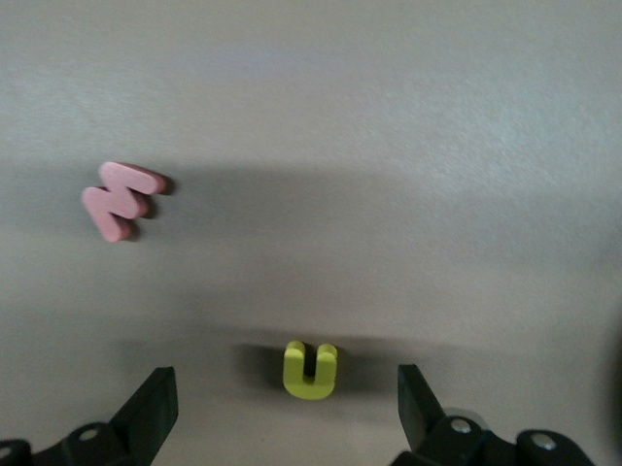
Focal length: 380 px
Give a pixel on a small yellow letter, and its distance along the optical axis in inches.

x=310, y=388, 7 inches

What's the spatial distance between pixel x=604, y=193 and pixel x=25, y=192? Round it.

Roughly 10 inches

